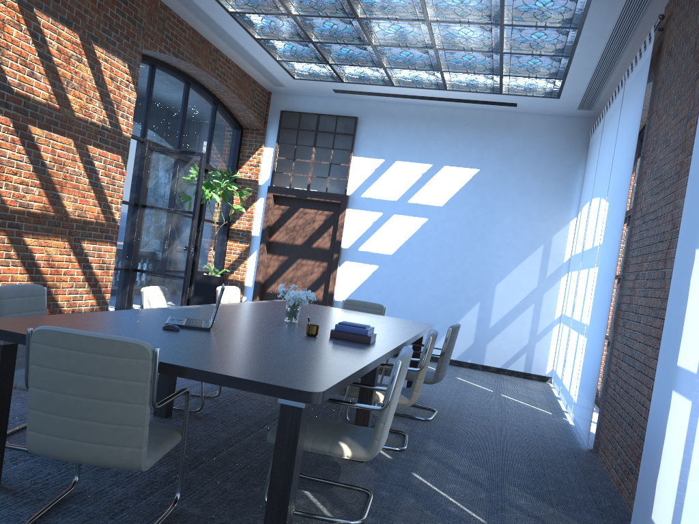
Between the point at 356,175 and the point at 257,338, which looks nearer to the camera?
the point at 257,338

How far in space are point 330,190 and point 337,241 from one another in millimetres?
862

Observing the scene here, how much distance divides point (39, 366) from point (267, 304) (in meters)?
3.75

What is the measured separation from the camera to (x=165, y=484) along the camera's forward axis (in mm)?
3331

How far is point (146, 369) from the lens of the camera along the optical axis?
8.03ft

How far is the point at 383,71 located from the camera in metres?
8.30

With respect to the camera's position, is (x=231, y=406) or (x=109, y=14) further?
(x=109, y=14)

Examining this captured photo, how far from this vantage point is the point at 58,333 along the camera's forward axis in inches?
95.5

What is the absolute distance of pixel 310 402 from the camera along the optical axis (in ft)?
8.08

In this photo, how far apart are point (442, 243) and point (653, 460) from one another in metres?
6.37

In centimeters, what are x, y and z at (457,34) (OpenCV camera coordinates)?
(118, -277, 666)

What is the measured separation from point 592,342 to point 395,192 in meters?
4.57

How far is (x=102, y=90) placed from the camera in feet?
20.1

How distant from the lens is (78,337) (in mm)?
2418

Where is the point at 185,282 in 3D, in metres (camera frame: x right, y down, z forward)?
(-2.08, -0.05, 7.65)

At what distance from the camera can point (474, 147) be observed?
938cm

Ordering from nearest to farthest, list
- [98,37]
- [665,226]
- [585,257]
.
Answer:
[665,226]
[98,37]
[585,257]

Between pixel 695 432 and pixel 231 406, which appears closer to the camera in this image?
pixel 695 432

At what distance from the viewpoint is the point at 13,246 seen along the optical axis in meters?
5.33

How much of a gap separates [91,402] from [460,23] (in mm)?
5515

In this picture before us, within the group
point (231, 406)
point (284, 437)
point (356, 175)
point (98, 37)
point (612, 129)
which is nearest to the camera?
point (284, 437)

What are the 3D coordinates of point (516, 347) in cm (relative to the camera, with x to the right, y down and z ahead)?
(255, 94, 923)

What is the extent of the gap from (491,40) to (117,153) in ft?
14.0
